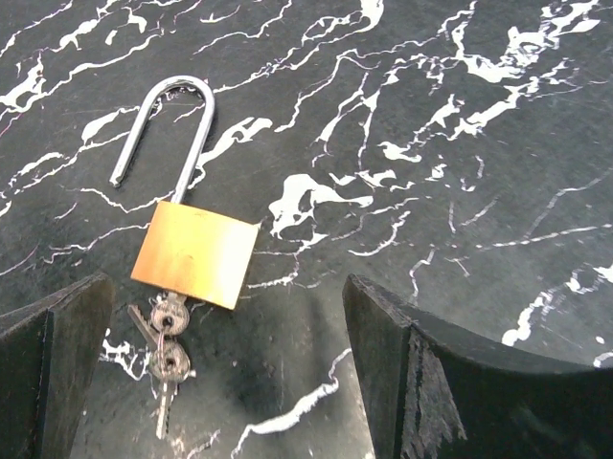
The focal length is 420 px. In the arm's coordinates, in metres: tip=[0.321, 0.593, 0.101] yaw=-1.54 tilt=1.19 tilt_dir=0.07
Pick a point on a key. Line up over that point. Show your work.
Key: at (169, 315)
Going straight down, the gripper lands at: (243, 309)
Offset right in the image ~ -0.036 m
Offset up in the image ~ -0.004 m
Image right, in the arm's axes = (cos(yaw), sin(yaw)) = (cos(-1.54), sin(-1.54)) = (0.031, -1.000)
Image up, in the arm's axes = (-sin(yaw), cos(yaw)) = (1.000, 0.031)
Move = offset right * image right + offset up * image up = -0.036 * (0.031, -1.000) + (-0.004) * (1.000, 0.031) = (-0.005, 0.036) m
Goal = tip + move = (0.321, 0.593) + (-0.005, 0.036) = (0.316, 0.629) m
Distance to move = sqrt((-0.005)**2 + 0.036**2) = 0.036 m
Lined up to begin with (within 0.02 m)? 0.036 >= 0.02, so no
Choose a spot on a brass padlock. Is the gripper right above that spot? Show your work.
Brass padlock: at (193, 253)
Going straight down, the gripper lands at: (243, 309)
Offset right in the image ~ -0.023 m
Offset up in the image ~ 0.026 m
Image right, in the arm's axes = (cos(yaw), sin(yaw)) = (cos(-1.54), sin(-1.54)) = (0.031, -1.000)
Image up, in the arm's axes = (-sin(yaw), cos(yaw)) = (1.000, 0.031)
Move = offset right * image right + offset up * image up = -0.023 * (0.031, -1.000) + 0.026 * (1.000, 0.031) = (0.025, 0.024) m
Goal = tip + move = (0.321, 0.593) + (0.025, 0.024) = (0.346, 0.617) m
Distance to move = sqrt(0.025**2 + 0.024**2) = 0.035 m
Lined up (within 0.02 m)? 0.035 >= 0.02, so no
